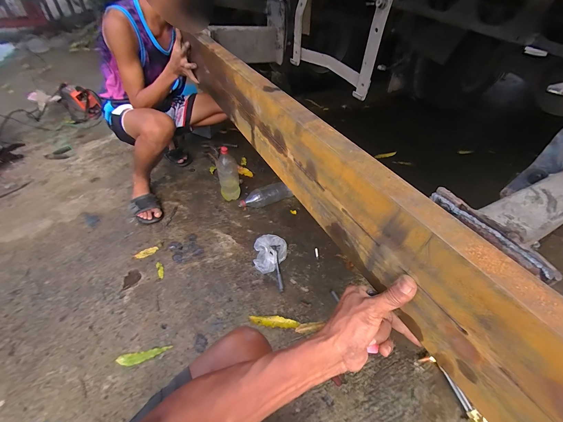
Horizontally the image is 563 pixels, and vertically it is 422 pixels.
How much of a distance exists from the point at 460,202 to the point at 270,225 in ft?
2.897

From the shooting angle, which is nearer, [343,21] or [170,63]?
[170,63]

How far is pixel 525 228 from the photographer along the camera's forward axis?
25.1 centimetres

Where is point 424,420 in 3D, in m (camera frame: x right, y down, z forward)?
(0.403, 0.593, 0.709)

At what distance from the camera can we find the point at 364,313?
0.965 ft

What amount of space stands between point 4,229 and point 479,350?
1.545 metres

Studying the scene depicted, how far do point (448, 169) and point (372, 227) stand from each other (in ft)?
5.086

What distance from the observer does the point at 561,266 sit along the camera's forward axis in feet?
3.383

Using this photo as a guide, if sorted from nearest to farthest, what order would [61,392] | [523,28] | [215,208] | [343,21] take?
[523,28]
[61,392]
[215,208]
[343,21]

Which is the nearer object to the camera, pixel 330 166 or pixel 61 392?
pixel 330 166

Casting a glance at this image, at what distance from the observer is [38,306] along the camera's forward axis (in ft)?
2.797

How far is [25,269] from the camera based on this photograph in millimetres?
935

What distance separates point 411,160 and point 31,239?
1958 mm

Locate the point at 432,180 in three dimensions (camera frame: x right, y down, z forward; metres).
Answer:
(0.865, -0.176, 1.438)

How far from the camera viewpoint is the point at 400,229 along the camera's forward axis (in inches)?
10.80

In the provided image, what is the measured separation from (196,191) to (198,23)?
2.701 feet

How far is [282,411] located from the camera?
2.304 feet

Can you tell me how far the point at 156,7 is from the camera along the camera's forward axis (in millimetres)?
1021

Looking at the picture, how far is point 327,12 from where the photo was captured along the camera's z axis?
1.668m

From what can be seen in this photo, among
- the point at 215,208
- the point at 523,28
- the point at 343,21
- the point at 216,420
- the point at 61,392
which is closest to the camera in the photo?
the point at 216,420

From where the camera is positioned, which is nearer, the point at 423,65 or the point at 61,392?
the point at 61,392

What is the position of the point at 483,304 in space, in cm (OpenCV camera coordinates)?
(17.6, 8.2, 21.8)

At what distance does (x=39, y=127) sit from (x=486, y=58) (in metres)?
2.856
